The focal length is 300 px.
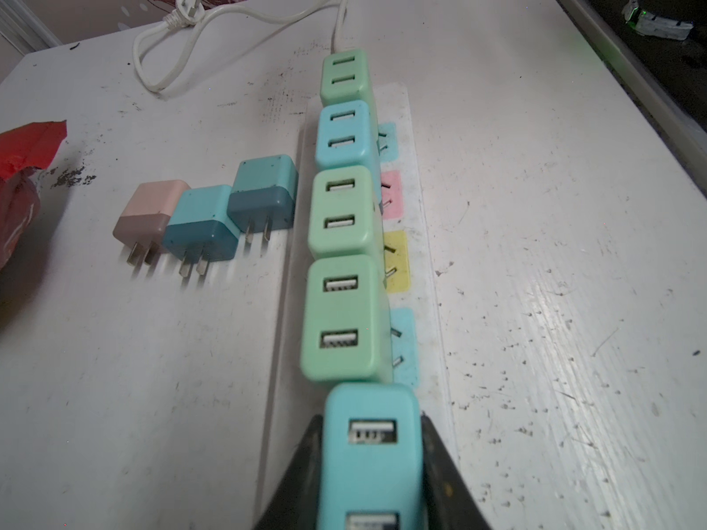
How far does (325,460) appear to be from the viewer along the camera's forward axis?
0.08m

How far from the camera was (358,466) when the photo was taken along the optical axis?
0.07m

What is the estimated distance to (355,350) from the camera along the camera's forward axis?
0.303 feet

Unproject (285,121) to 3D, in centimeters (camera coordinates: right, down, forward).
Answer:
(-6.2, -12.3, 27.5)

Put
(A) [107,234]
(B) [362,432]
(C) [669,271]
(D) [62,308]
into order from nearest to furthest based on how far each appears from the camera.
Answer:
(B) [362,432] < (C) [669,271] < (D) [62,308] < (A) [107,234]

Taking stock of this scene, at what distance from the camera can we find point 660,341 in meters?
0.14

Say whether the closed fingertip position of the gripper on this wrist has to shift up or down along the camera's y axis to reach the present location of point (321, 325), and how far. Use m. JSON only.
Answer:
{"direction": "up", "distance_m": 0.030}

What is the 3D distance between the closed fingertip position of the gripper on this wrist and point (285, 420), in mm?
75

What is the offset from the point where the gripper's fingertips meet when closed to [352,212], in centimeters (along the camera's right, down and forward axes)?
(-0.5, -6.8, 2.2)

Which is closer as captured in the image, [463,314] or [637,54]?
[463,314]

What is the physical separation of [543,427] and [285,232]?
7.25 inches

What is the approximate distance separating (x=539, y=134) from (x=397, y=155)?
0.11 metres

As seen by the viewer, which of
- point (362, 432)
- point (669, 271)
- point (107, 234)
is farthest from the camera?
point (107, 234)

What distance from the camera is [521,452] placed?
0.13 m

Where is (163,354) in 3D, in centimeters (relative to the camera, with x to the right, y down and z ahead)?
(-11.7, 5.2, 19.4)

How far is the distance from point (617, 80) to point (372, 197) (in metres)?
0.25

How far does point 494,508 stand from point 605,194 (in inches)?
6.98

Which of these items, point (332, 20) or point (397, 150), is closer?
point (397, 150)

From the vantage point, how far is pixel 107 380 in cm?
19.4

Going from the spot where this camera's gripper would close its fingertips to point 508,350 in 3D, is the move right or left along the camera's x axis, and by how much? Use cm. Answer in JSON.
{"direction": "right", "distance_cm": 7.6}

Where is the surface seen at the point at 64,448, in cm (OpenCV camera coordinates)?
(-16.3, 9.7, 18.1)

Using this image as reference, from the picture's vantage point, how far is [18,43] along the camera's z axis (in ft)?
1.60

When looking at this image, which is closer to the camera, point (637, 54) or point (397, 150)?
point (397, 150)

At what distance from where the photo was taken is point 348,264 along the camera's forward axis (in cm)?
10.7

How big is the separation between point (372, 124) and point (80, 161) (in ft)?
1.06

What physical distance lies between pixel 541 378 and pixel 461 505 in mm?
108

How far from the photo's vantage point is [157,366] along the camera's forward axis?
191 mm
